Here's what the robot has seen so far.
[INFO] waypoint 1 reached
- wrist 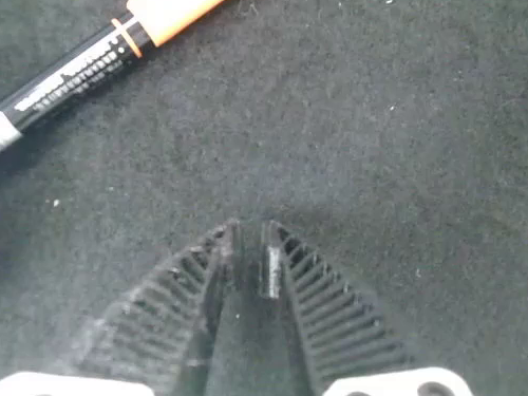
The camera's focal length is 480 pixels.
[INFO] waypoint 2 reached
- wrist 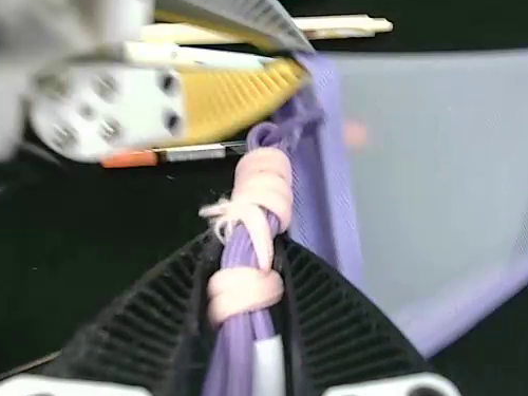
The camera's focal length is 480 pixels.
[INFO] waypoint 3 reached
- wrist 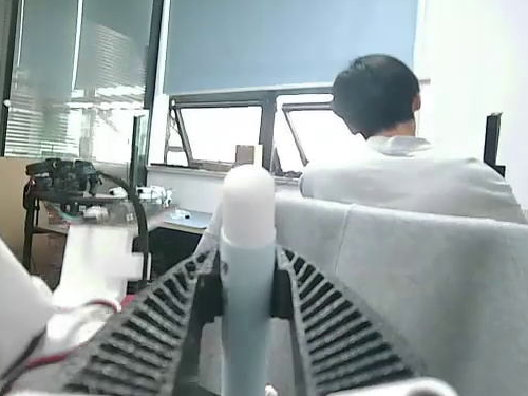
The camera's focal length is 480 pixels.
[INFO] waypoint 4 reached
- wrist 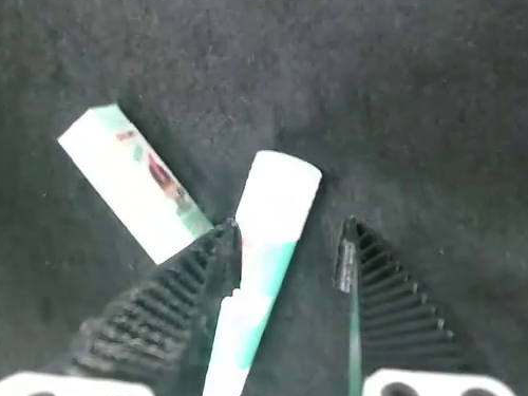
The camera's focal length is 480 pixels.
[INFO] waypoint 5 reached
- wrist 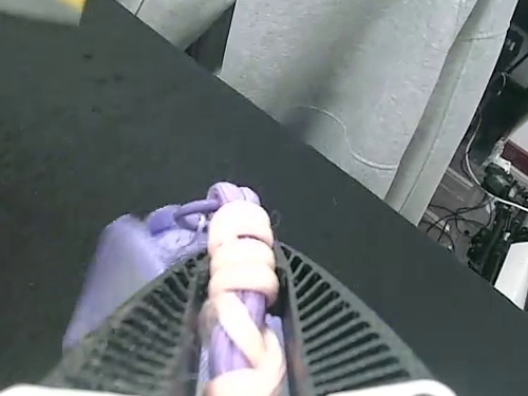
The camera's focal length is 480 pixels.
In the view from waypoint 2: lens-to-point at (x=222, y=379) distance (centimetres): 10.3
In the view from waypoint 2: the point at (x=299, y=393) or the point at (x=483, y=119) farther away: point at (x=483, y=119)
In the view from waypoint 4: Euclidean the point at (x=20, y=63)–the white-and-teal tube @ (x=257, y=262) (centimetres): 10.5
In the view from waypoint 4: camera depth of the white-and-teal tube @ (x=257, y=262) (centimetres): 14.2
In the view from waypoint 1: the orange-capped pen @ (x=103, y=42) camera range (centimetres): 12.7
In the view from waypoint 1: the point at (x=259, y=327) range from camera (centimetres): 13.9
